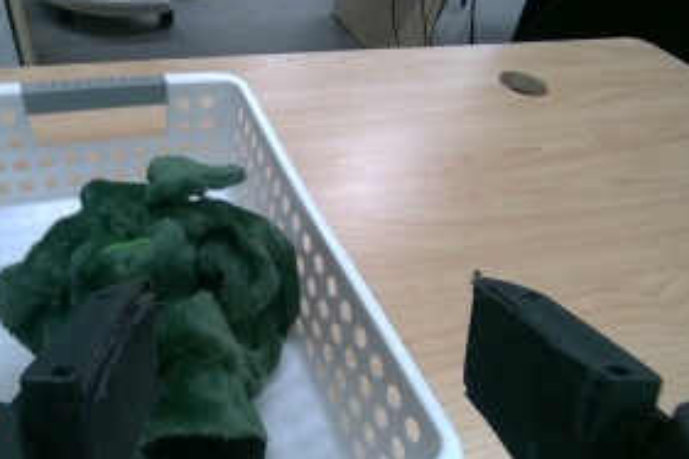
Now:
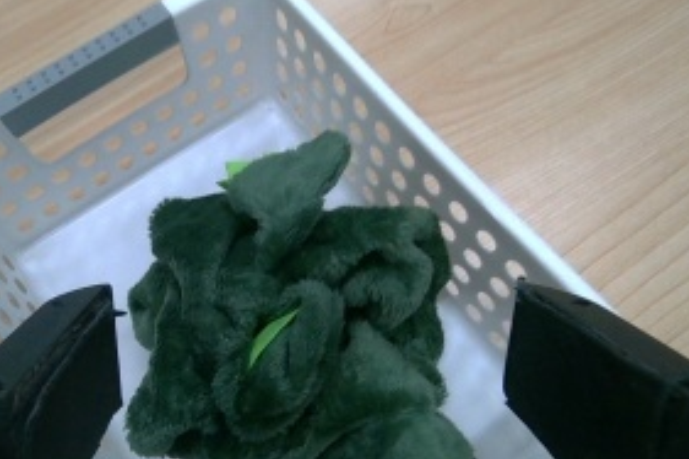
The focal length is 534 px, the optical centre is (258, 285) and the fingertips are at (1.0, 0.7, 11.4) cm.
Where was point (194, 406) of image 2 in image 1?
[51, 271]
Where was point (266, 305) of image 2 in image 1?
[135, 225]
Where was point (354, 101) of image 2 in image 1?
[274, 183]
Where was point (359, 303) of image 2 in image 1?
[208, 267]
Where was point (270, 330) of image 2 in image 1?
[131, 241]
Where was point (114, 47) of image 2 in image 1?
[119, 85]
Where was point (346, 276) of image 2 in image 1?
[203, 237]
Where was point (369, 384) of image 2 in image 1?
[191, 322]
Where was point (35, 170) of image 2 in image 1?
[29, 147]
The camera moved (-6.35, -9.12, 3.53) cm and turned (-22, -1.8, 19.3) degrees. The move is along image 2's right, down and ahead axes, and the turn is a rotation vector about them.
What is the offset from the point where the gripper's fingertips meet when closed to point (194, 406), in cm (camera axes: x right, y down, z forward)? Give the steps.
Match in image 1: (51, 271)
Lens distortion: small
With the camera's turn undone = (51, 271) rotated by (22, 1.8, -19.3) degrees = (30, 132)
Parallax in y = 132 - 406 = -274 px
Pixels from centre = 132 - 285 = -153 px
Depth = (focal length · move down - pixels from centre · move ahead) / parallax = (534 · (-9.12) - (-153) · 3.53) / (-274) = (-4870.08 - (-540.09)) / (-274) = -4329.99 / (-274) = 15.8 cm
Right of the camera = (x - centre x) · depth / focal length = (194 - 258) · 15.8 / 534 = -1.9 cm
Down from the camera = (y - centre y) · depth / focal length = (406 - 285) · 15.8 / 534 = 3.6 cm
Offset = (right, down, depth) - fingertips = (-1.9, 3.6, 15.8) - (1.0, 0.7, 11.4) = (-2.9, 2.9, 4.4) cm
Between the fingers? no
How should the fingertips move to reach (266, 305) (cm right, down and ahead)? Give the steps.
Match in image 1: (135, 225)
Lens distortion: small
With the camera's turn undone = (135, 225) rotated by (22, 1.8, -19.3) degrees = (89, 51)
Parallax in y = 51 - 305 = -254 px
Pixels from centre = 51 - 285 = -234 px
Depth = (focal length · move down - pixels from centre · move ahead) / parallax = (534 · (-9.12) - (-234) · 3.53) / (-254) = (-4870.08 - (-826.02)) / (-254) = -4044.06 / (-254) = 15.9 cm
Right of the camera = (x - centre x) · depth / focal length = (266 - 258) · 15.9 / 534 = 0.2 cm
Down from the camera = (y - centre y) · depth / focal length = (305 - 285) · 15.9 / 534 = 0.6 cm
Offset = (right, down, depth) - fingertips = (0.2, 0.6, 15.9) - (1.0, 0.7, 11.4) = (-0.8, -0.1, 4.5) cm
Between the fingers? no
